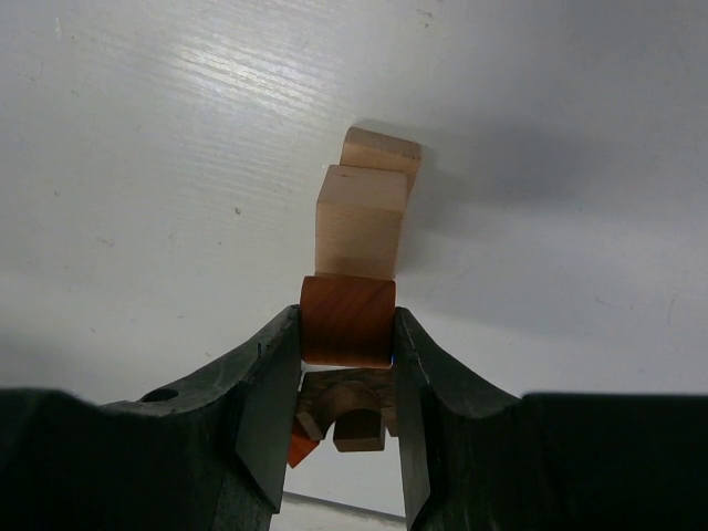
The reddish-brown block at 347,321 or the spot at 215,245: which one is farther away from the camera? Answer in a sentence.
The spot at 215,245 is farther.
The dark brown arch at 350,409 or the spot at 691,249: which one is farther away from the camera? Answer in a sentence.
The dark brown arch at 350,409 is farther.
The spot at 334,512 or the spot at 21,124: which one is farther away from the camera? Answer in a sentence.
The spot at 334,512 is farther.
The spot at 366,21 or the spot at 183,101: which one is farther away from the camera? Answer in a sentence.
The spot at 183,101 is farther.
